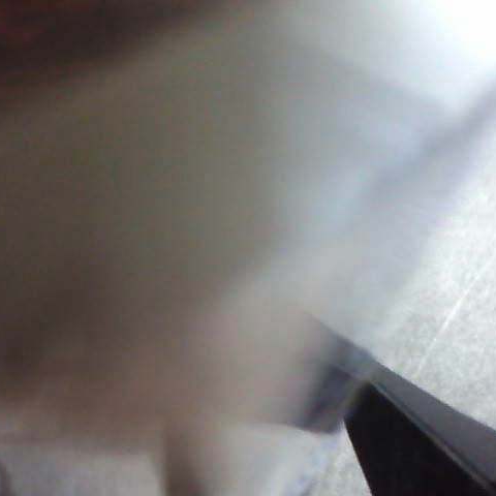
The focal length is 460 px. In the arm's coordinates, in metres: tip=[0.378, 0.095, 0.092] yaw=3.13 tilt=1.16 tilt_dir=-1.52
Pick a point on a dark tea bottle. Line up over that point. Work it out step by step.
Dark tea bottle: at (65, 207)
Where the gripper would land: (220, 455)
Offset right in the picture ≈ -0.059 m
Offset up in the picture ≈ 0.085 m
Picture right, in the arm's axes = (cos(yaw), sin(yaw)) = (cos(3.13), sin(3.13)) = (-1.000, 0.012)
Picture up, in the arm's axes = (-sin(yaw), cos(yaw)) = (-0.012, -1.000)
Move = offset right × picture right + offset up × picture up = -0.059 × (-1.000, 0.012) + 0.085 × (-0.012, -1.000) = (0.058, -0.086) m
Target = tip + move = (0.378, 0.095) + (0.058, -0.086) = (0.436, 0.009) m
Distance to move = √(0.058² + (-0.086)²) = 0.104 m
Lined up already (within 0.02 m)? 0.104 ≥ 0.02, so no
